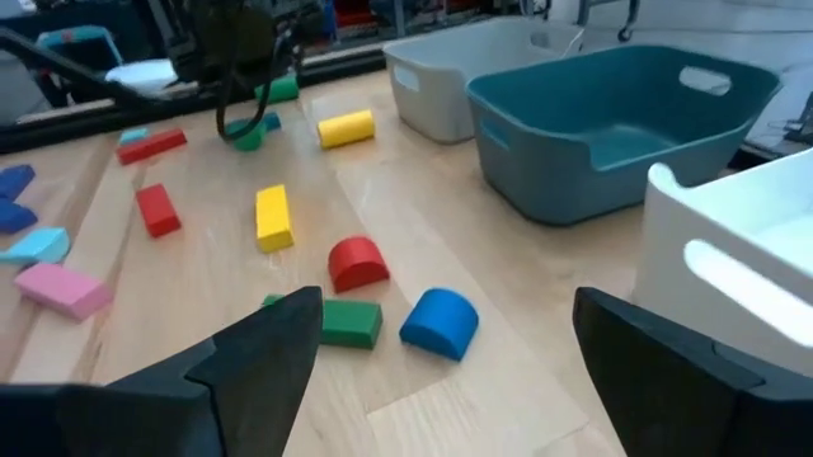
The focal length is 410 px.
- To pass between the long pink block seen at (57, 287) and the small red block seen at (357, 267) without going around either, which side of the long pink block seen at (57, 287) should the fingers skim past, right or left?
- right
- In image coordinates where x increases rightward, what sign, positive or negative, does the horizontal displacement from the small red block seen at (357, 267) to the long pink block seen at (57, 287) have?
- negative
